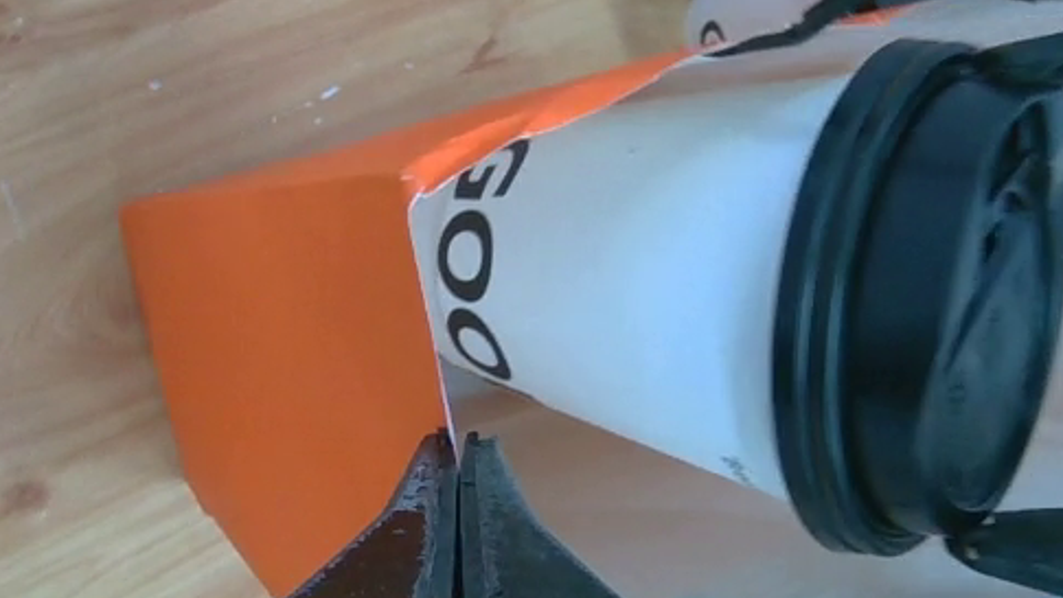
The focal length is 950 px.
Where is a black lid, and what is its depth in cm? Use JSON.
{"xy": [926, 261], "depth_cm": 13.3}
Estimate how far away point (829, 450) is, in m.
0.142
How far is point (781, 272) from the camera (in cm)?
14.0
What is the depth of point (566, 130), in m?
0.175
